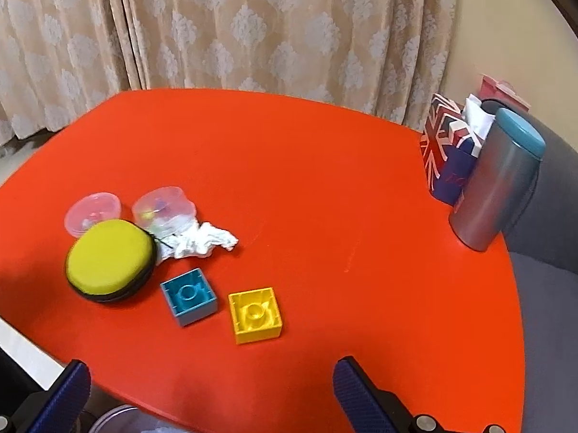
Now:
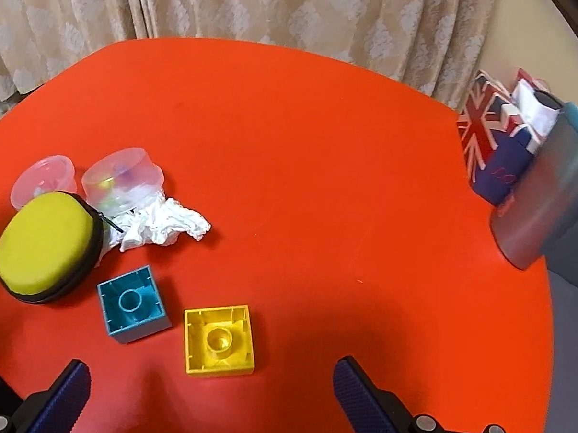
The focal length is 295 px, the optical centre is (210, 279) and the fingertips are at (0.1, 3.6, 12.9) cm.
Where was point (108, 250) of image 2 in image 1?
[161, 262]
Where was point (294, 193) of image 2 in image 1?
[293, 214]
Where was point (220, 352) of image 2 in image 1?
[256, 320]
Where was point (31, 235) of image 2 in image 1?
[99, 252]
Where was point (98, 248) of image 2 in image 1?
[154, 260]
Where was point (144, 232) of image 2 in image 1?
[193, 246]
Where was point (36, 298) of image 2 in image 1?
[111, 296]
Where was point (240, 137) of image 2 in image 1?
[247, 174]
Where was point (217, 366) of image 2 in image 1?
[256, 328]
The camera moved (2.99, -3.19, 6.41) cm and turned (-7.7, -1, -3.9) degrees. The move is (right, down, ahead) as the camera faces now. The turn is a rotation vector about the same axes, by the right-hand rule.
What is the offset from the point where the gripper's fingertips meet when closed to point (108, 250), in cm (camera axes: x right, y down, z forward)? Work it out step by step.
Match in image 1: (161, 262)
Lens distortion: too large to triangulate
Estimated depth ≈ 17.8 cm
Right of the camera ≈ -6.4 cm
Down from the camera ≈ -1.8 cm
Offset = (right, down, depth) - fingertips = (-6.4, -1.8, 17.8) - (0.1, 3.6, 12.9) = (-6.5, -5.4, 4.9) cm
If I closed now, would that point be between the fingertips? no
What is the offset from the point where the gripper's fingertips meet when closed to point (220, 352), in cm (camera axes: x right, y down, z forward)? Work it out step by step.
Match in image 1: (256, 320)
Lens distortion: small
Without the rotation = (256, 320) rotated by (7.7, 1, 3.9) degrees = (259, 283)
Parallax in y = 283 - 352 = -69 px
Pixels from centre = 283 - 279 = 4 px
Depth = (focal length * move down - pixels from centre * move ahead) / parallax = (295 * (-3.19) - 4 * 6.41) / (-69) = (-941.05 - 25.64) / (-69) = -966.69 / (-69) = 14.0 cm
Right of the camera = (x - centre x) * depth / focal length = (220 - 210) * 14.0 / 295 = 0.5 cm
Down from the camera = (y - centre y) * depth / focal length = (352 - 279) * 14.0 / 295 = 3.5 cm
Offset = (right, down, depth) - fingertips = (0.5, 3.5, 14.0) - (0.1, 3.6, 12.9) = (0.4, -0.1, 1.1) cm
If I closed now, would that point be between the fingertips? maybe
